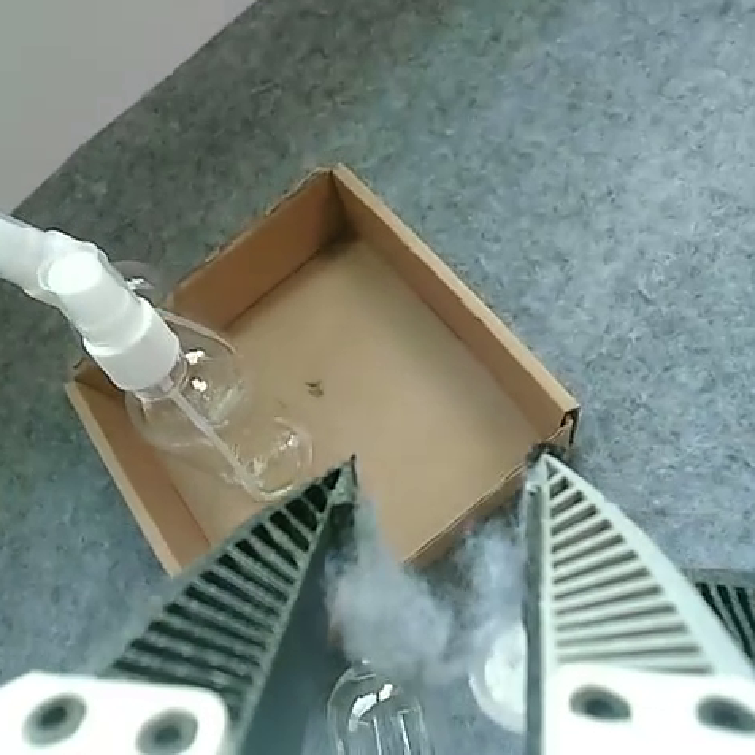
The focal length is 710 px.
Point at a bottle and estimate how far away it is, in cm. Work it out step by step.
Pixel: (373, 717)
Endpoints: (327, 709), (421, 709)
Span in the image = 421 - 327 = 94 px
Physical span ~ 3.5 cm
Distance from the camera = focal length * physical span / span in the image = 710 * 3.5 / 94 = 26.4 cm
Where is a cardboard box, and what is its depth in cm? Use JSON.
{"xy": [352, 327], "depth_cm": 32.6}
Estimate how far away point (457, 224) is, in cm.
33.4
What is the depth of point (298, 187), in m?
0.310
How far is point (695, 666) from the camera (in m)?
0.081
